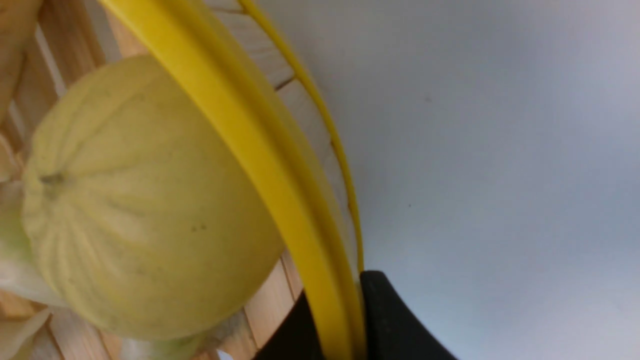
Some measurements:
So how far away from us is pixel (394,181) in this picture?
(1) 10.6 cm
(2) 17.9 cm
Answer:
2
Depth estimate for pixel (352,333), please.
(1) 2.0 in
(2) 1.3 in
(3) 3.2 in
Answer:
3
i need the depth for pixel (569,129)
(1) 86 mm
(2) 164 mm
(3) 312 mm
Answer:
2
